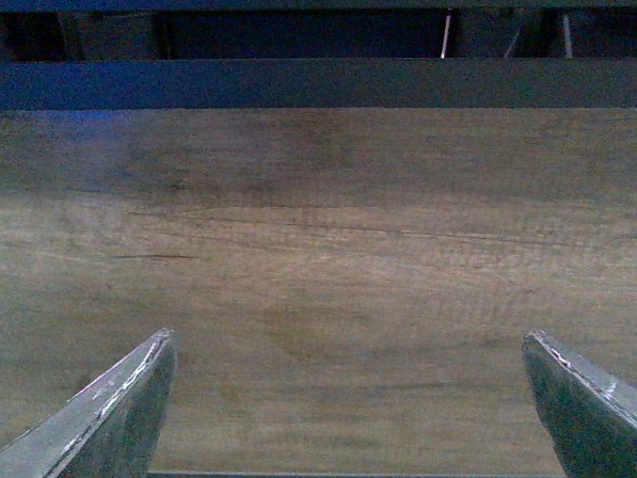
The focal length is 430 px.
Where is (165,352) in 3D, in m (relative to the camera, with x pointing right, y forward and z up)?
(-0.034, 0.093, -0.025)

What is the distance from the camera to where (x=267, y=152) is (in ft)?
0.97

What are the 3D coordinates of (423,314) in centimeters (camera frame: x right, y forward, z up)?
(8.6, 34.9, -6.2)

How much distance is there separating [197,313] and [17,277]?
0.15 meters

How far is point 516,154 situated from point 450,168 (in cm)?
4.5

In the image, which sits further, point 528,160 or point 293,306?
point 293,306

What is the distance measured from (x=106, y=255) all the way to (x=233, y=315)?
11.1 cm

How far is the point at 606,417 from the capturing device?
0.07 m

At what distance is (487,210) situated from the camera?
310mm

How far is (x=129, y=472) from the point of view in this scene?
79mm

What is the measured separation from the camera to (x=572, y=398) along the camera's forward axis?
3.28 inches

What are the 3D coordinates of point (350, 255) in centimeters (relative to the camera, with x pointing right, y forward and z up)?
(2.4, 32.7, -1.3)

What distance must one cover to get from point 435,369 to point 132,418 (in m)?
0.34

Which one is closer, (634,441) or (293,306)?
(634,441)

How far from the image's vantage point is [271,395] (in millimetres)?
391

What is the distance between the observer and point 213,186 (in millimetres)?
307

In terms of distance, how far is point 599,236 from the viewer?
31.6 cm

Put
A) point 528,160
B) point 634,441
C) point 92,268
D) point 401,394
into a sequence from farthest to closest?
1. point 401,394
2. point 92,268
3. point 528,160
4. point 634,441

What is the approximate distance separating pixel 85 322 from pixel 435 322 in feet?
0.97

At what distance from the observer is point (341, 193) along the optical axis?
30.7cm

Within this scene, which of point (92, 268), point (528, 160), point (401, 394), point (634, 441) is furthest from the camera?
point (401, 394)

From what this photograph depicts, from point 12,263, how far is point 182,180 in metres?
0.16

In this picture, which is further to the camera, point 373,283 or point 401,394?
point 401,394
